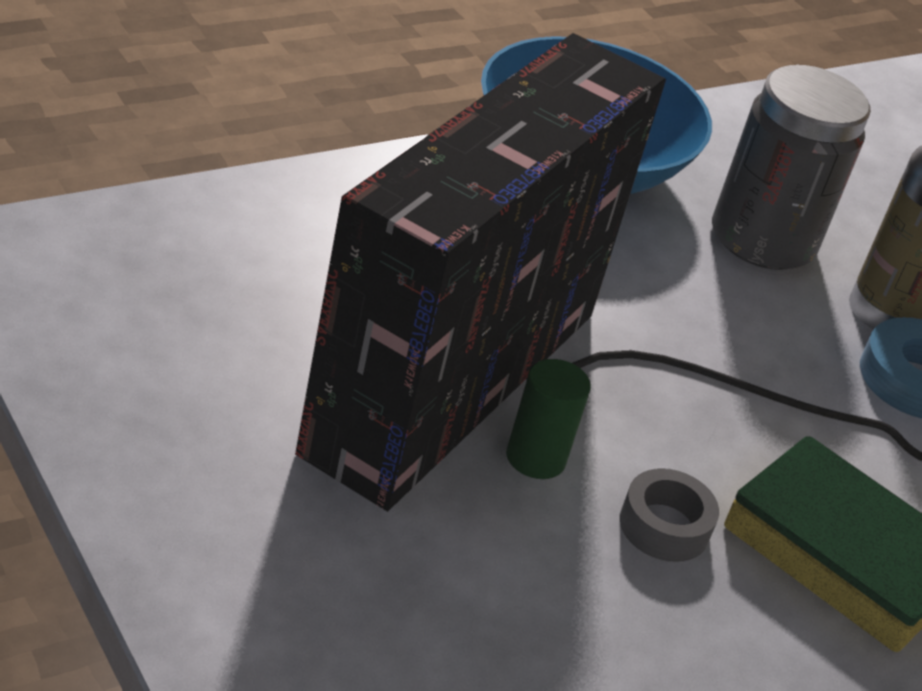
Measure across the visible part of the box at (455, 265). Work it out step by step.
True size: about 26.1 cm
Edges: (302, 413), (656, 73)
Apparent size = sqrt((656 - 302)^2 + (413 - 73)^2) = 491 px
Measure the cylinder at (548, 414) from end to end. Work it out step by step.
True size: about 6.5 cm
Edges: (529, 476), (566, 361)
Apparent size = sqrt((566 - 529)^2 + (476 - 361)^2) = 121 px
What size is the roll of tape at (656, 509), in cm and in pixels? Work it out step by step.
True size: about 4.7 cm
Edges: (626, 497), (712, 532)
Apparent size = sqrt((712 - 626)^2 + (532 - 497)^2) = 93 px
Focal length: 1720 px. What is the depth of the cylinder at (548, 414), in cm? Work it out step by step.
Depth = focal length * true size / apparent size = 1720 * 6.5 / 121 = 92.4 cm
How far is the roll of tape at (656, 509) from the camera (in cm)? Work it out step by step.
Depth = focal length * true size / apparent size = 1720 * 4.7 / 93 = 86.9 cm
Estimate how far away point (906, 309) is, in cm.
105.6
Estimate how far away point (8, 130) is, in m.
2.573
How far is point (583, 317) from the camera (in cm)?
101.2
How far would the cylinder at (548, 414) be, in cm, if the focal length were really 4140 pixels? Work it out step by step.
Depth = focal length * true size / apparent size = 4140 * 6.5 / 121 = 222.4 cm
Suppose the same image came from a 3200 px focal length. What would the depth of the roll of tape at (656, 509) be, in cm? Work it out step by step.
Depth = focal length * true size / apparent size = 3200 * 4.7 / 93 = 161.7 cm
